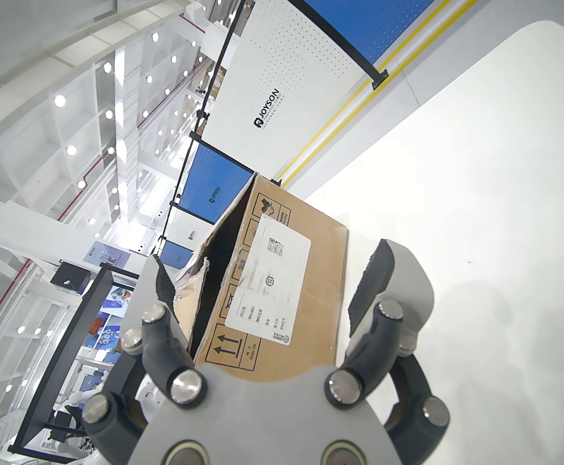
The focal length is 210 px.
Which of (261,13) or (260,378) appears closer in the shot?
(260,378)

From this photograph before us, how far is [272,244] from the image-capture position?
0.807 feet

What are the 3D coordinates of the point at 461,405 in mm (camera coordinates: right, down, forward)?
(130, 122, 138)

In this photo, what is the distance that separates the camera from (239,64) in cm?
155.3

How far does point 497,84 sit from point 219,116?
1.910 meters

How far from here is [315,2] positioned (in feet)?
4.318

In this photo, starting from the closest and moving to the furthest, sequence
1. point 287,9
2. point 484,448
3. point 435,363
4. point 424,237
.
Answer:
point 484,448
point 435,363
point 424,237
point 287,9

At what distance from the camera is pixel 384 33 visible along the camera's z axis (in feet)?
4.570

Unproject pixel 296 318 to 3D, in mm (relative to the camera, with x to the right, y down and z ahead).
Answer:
(20, 95, 232)

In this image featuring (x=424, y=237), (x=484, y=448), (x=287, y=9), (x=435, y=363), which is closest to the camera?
(x=484, y=448)

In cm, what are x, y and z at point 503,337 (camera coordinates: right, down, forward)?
(15.5, 7.2, 13.3)

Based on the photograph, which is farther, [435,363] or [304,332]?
[304,332]

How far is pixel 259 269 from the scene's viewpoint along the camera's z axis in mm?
228

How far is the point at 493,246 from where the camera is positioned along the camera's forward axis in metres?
0.159

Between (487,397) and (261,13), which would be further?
(261,13)

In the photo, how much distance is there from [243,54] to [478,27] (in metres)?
1.462

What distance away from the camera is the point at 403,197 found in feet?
0.844

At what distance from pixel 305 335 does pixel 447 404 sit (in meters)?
0.129

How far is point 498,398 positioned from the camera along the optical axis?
122 millimetres

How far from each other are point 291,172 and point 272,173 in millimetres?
190

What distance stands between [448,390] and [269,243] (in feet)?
0.643

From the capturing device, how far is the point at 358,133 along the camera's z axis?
62.56 inches

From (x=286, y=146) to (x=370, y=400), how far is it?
1992 mm
